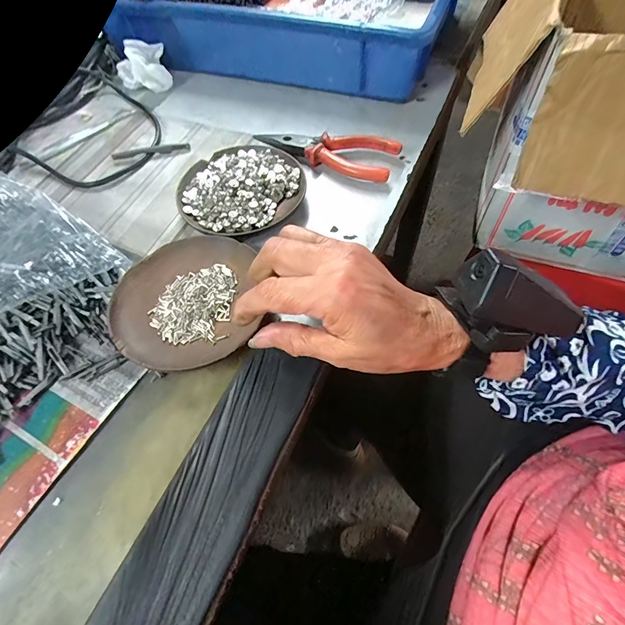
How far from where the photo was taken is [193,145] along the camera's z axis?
1.301 feet

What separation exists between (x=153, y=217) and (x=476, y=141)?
1124mm

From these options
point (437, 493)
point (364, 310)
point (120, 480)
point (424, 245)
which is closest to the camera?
point (364, 310)

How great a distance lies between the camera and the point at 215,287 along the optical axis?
281 mm

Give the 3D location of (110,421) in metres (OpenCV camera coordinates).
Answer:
(-0.131, 0.071, 0.241)

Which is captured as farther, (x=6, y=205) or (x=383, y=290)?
(x=6, y=205)

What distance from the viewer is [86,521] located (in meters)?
0.21

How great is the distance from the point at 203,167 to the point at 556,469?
1.280 ft

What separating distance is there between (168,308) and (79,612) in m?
0.18

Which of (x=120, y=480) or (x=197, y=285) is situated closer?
(x=120, y=480)

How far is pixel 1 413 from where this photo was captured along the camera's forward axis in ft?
0.80

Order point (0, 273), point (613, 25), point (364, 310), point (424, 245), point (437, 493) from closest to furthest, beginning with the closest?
point (364, 310) < point (0, 273) < point (437, 493) < point (613, 25) < point (424, 245)

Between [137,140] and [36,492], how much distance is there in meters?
0.35

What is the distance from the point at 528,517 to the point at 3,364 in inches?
14.86

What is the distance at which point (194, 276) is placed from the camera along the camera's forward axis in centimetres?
28.8

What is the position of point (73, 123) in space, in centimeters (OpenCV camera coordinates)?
(-27.7, -21.9, 42.9)

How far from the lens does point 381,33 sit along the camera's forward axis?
35.0cm

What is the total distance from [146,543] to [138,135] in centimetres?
40.0

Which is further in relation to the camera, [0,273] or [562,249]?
[562,249]

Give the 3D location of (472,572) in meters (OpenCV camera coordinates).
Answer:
(0.111, 0.180, 0.257)

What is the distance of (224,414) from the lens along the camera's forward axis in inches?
8.93

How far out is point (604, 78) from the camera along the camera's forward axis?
0.27 metres

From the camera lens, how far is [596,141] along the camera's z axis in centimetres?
29.7
